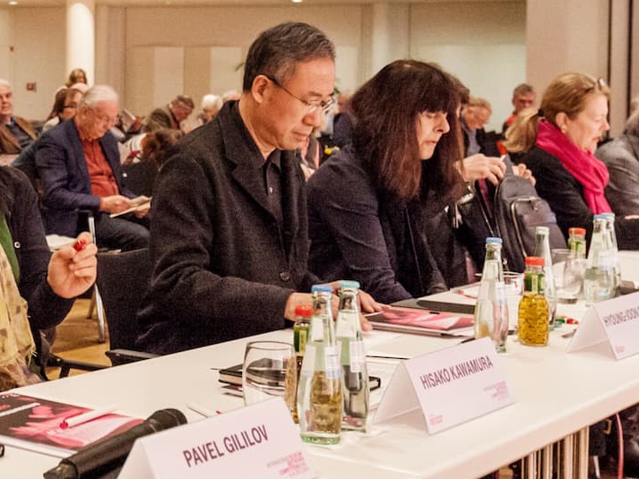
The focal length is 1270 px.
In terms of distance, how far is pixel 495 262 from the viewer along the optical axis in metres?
2.53

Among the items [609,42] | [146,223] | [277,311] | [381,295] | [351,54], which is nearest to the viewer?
[277,311]

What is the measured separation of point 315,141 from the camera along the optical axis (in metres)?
8.49

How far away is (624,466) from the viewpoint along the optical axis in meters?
4.28

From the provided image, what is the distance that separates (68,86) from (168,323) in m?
6.51

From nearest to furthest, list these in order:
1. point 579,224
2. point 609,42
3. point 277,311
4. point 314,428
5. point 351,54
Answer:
point 314,428 → point 277,311 → point 579,224 → point 609,42 → point 351,54

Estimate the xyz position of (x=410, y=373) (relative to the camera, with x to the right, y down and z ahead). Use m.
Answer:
(0.14, 0.20, 1.94)

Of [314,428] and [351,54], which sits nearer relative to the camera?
[314,428]

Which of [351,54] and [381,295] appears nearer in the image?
[381,295]

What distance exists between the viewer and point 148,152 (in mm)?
7813

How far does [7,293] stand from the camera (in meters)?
2.62

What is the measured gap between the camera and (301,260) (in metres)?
3.06

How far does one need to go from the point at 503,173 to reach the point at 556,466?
5.41ft

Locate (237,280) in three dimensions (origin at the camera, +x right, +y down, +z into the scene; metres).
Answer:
(-0.17, 0.09, 2.68)

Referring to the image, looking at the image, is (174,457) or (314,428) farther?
(314,428)

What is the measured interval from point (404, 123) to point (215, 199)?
0.79m

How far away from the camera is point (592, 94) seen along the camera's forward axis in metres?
4.70

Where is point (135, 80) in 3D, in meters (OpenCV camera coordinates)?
(-2.23, -1.94, 15.30)

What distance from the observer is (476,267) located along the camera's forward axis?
13.3 ft

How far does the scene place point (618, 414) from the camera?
389 centimetres

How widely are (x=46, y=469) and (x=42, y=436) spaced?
0.15 meters

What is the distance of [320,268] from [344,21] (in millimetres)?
11417

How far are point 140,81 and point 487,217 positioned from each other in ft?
38.6
